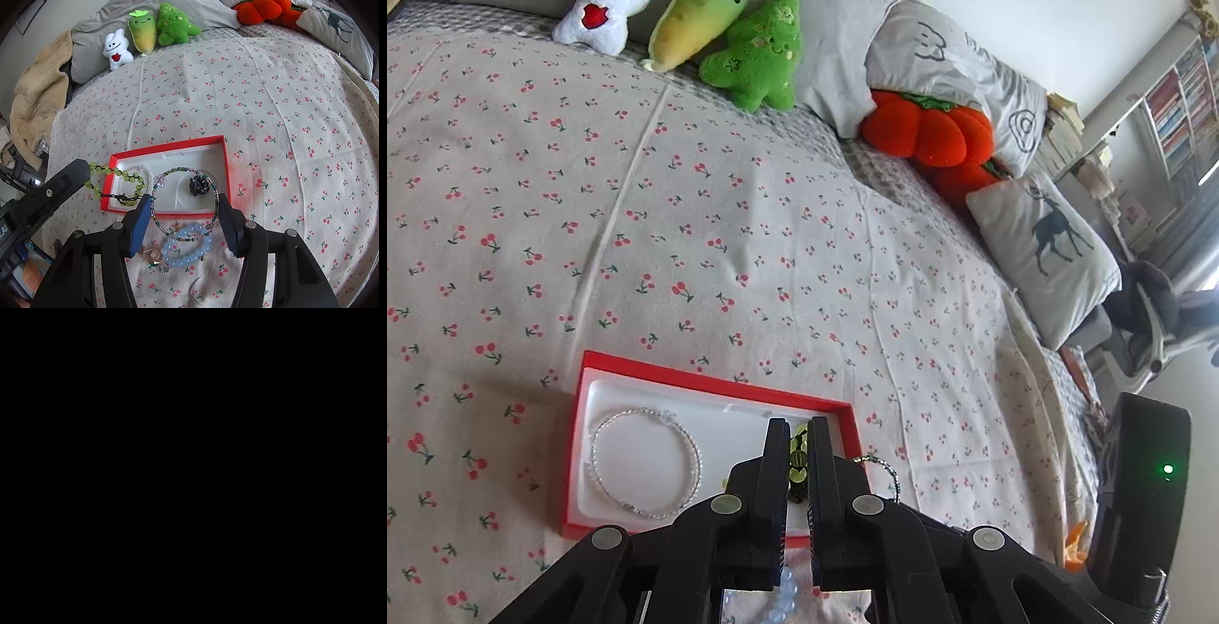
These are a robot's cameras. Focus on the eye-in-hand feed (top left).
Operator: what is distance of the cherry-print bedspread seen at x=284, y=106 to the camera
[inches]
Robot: ~8.5 inches
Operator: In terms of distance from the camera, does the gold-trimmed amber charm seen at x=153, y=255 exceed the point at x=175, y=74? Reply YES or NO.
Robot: NO
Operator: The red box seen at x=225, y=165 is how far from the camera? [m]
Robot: ~0.153 meters
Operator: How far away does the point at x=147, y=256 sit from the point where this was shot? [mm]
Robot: ~184 millimeters
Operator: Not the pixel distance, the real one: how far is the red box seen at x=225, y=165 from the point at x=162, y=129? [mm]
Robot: ~161 millimeters
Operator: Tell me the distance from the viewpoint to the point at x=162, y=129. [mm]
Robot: ~272 millimeters
